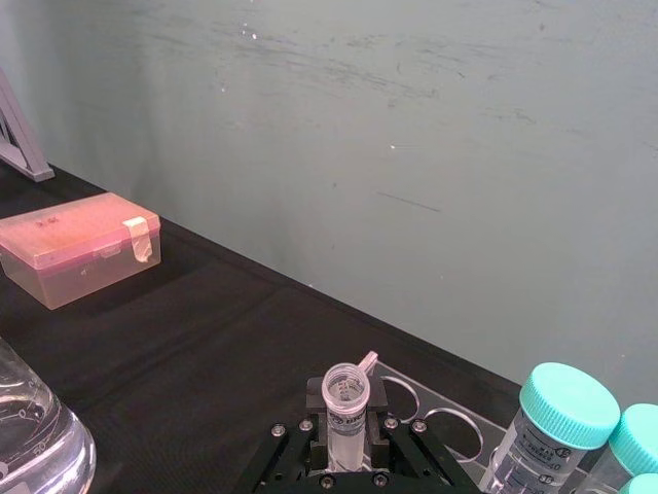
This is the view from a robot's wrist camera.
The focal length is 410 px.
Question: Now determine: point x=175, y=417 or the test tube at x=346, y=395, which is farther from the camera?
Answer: point x=175, y=417

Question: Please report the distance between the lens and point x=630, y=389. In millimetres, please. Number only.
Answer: 632

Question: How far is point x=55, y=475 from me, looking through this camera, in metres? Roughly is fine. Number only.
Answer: 0.19

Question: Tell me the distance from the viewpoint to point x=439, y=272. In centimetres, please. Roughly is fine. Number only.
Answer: 74

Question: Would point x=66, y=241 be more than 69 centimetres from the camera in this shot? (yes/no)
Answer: no

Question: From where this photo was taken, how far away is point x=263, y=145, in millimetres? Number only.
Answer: 835

